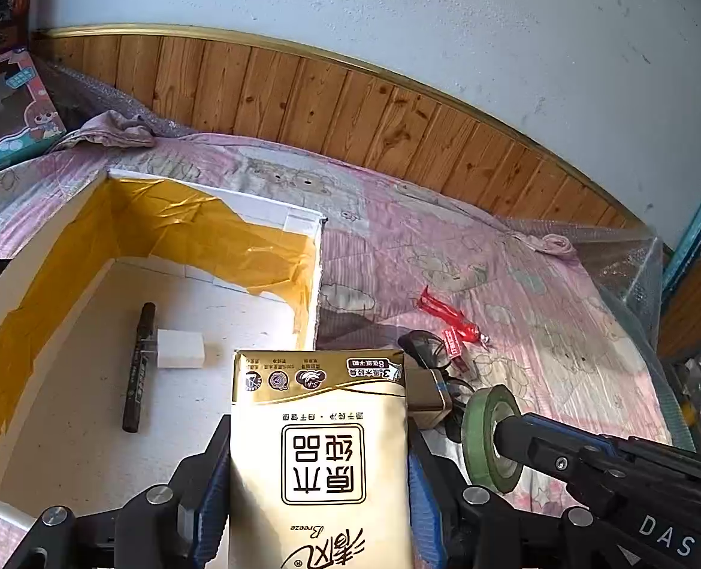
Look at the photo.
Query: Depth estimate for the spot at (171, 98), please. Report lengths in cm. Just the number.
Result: 61.2
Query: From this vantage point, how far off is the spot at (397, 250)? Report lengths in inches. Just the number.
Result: 22.8
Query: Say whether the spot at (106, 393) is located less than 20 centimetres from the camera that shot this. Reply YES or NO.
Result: NO.
